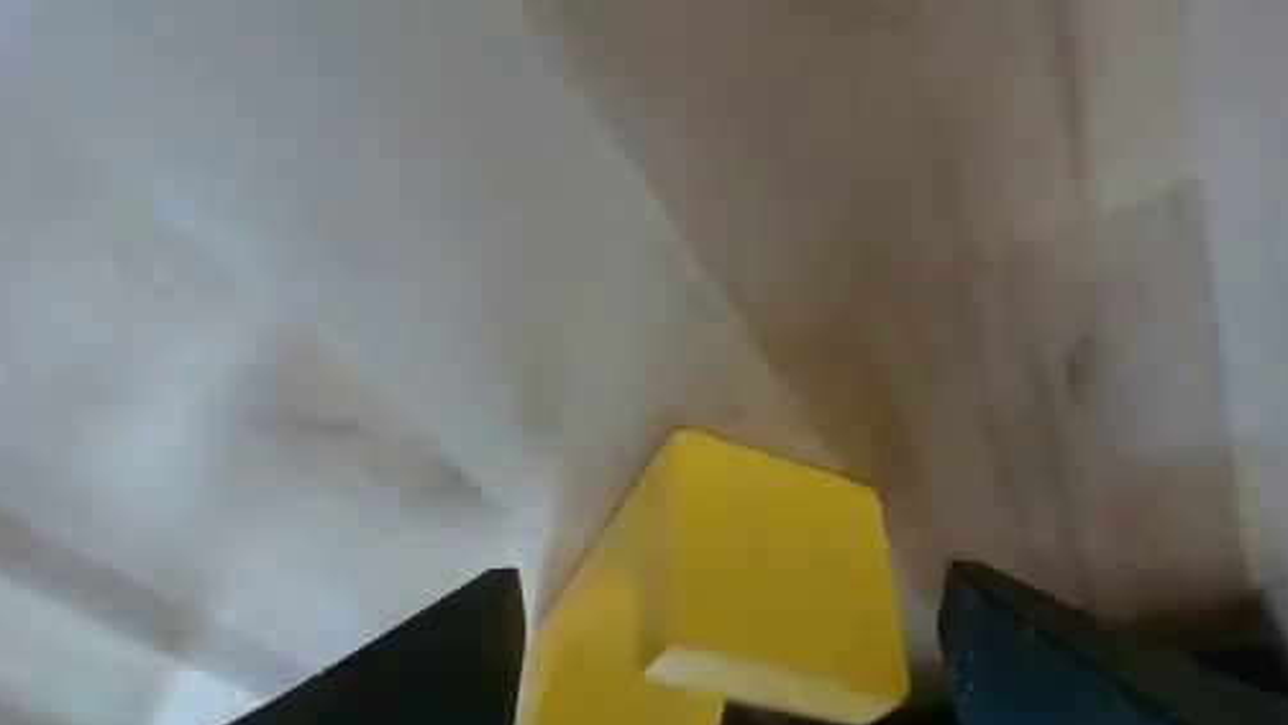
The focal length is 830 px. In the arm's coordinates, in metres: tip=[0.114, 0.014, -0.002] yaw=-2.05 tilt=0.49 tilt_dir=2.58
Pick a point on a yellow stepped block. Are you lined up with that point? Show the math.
Yellow stepped block: at (708, 623)
Spot straight below the gripper: (729, 513)
Gap right in the picture: about -0.004 m
Gap up in the picture: about 0.017 m (measured parallel to the ground, though from here the point appears below the landing spot)
Picture right, in the arm's axes = (cos(yaw), sin(yaw)) = (cos(-2.05), sin(-2.05)) = (-0.461, -0.887)
Picture up, in the arm's axes = (-sin(yaw), cos(yaw)) = (0.887, -0.461)
Move = gap right * picture right + gap up * picture up = -0.004 * (-0.461, -0.887) + 0.017 * (0.887, -0.461) = (0.017, -0.004) m
New position = tip + move = (0.114, 0.014) + (0.017, -0.004) = (0.131, 0.010) m
Distance to move = sqrt(0.017^2 + (-0.004)^2) = 0.017 m
Lined up (within 0.02 m)? 0.017 < 0.02, so yes
